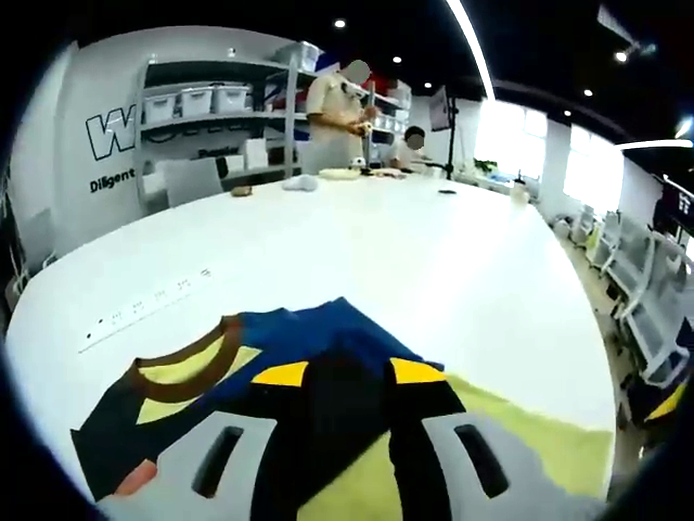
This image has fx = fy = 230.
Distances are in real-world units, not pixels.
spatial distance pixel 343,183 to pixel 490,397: 37 inches.
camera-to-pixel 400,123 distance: 154 inches.
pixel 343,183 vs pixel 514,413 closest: Pixel 514,413.
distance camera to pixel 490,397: 6 inches.
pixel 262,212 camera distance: 22 inches.
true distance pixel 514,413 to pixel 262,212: 25 inches.
